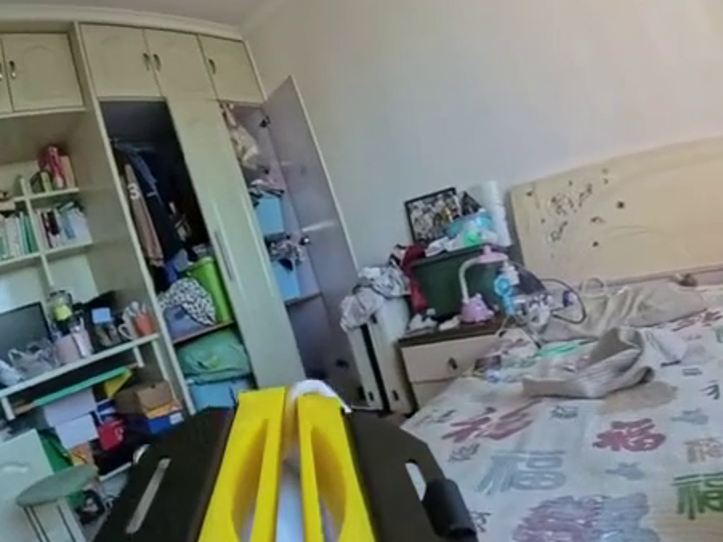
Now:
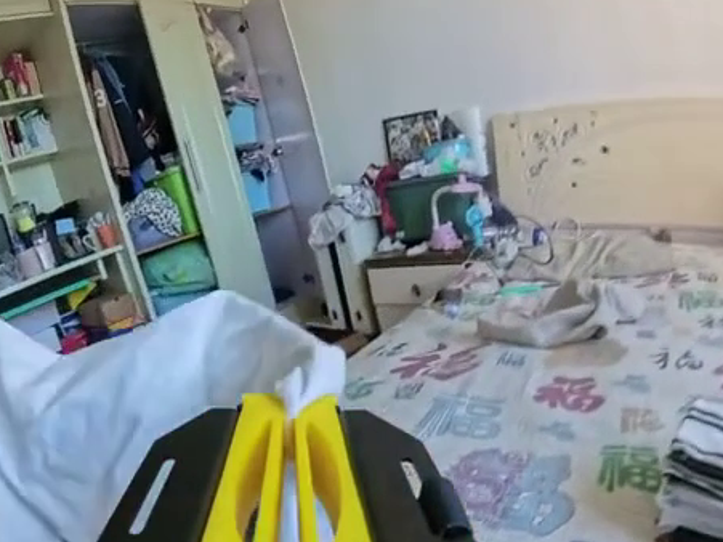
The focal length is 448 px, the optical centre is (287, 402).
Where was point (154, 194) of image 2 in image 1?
[188, 284]
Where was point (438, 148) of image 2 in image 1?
[460, 223]
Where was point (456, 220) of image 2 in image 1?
[484, 291]
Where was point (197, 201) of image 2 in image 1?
[230, 290]
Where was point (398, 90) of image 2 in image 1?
[416, 171]
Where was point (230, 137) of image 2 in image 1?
[258, 228]
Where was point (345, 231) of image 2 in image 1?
[376, 312]
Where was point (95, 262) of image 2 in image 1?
[131, 350]
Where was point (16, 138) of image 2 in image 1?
[53, 230]
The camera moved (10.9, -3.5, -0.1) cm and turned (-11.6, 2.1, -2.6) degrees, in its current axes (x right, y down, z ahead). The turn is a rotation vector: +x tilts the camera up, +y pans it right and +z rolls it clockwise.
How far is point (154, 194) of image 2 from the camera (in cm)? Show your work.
Match in image 1: (188, 284)
Lens distortion: too large to triangulate
Depth: about 196.4 cm
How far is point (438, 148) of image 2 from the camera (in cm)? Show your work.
Match in image 1: (460, 223)
Lens distortion: too large to triangulate
Depth: about 160.5 cm
